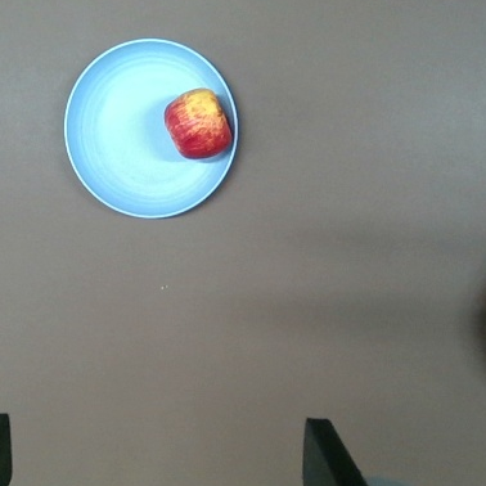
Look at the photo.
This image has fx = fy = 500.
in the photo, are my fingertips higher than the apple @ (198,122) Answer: No.
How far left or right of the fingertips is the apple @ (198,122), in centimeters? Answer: It comes to 1.9 cm to the right.
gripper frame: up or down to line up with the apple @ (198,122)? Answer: You'd move up.
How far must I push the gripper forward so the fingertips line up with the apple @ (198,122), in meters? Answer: Estimated 0.365 m.
